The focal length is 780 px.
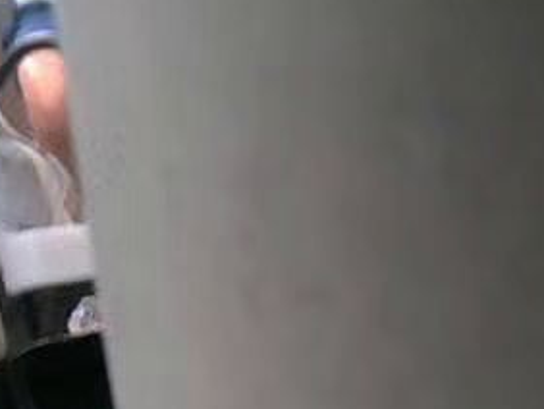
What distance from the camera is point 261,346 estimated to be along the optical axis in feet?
0.166

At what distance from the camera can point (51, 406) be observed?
20.8 centimetres

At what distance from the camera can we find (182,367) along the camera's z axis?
55mm

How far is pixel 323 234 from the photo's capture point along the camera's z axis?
0.047m

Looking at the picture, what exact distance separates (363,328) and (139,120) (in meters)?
0.020

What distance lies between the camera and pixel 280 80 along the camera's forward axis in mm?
45

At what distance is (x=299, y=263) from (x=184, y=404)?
1.5 cm

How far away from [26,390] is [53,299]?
0.101ft

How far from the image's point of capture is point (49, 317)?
196mm

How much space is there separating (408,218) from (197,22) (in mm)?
17

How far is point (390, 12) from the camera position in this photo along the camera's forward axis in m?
0.042

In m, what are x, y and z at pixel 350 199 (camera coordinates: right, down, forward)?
(0.005, 0.000, 0.046)

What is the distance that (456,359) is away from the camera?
0.047 m

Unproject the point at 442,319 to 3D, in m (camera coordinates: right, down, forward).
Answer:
(0.010, 0.007, 0.046)

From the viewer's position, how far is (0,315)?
0.649 ft

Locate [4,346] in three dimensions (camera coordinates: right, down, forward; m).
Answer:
(-0.069, 0.037, 0.202)
